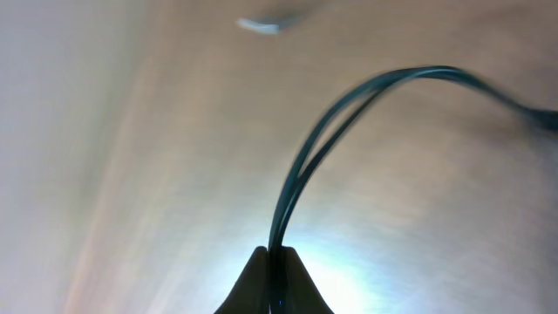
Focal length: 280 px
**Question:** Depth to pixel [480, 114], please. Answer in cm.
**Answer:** In this image, the depth of pixel [480, 114] is roughly 14.7cm.

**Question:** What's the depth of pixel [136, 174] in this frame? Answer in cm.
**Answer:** In this image, the depth of pixel [136, 174] is roughly 40.5cm.

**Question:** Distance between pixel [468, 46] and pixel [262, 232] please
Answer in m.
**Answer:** The 3D distance between pixel [468, 46] and pixel [262, 232] comes to 0.195m.

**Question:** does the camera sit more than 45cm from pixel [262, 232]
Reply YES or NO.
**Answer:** NO

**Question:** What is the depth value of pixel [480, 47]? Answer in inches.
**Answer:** Along the camera's viewing axis, pixel [480, 47] is 5.8in out.

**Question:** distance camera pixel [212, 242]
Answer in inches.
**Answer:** Looking through the camera, pixel [212, 242] is about 11.5in away.

